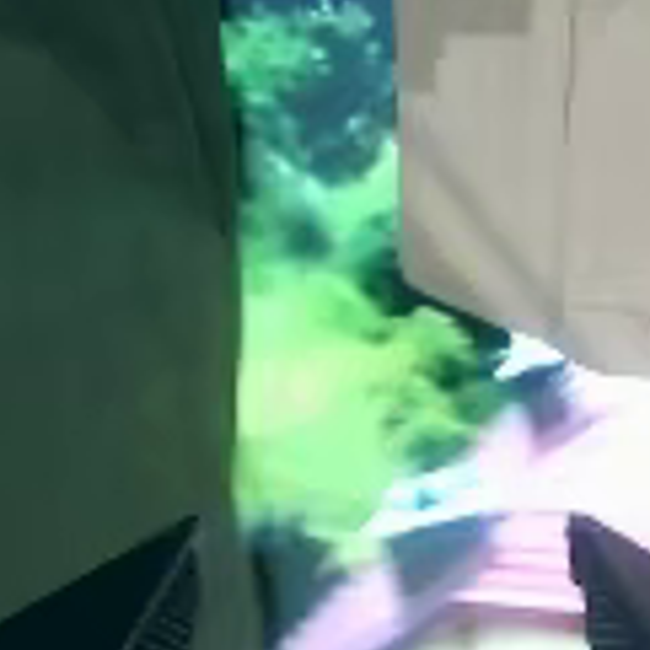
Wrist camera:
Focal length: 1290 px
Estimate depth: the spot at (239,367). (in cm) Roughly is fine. 33 centimetres, roughly.
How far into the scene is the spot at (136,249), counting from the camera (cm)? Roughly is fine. 31 centimetres, roughly.
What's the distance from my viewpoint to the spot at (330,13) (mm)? Close to 318 millimetres.
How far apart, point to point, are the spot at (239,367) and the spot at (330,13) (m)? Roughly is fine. About 0.09 metres apart.
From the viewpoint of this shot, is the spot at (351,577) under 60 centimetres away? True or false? true
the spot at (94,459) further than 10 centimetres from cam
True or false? true
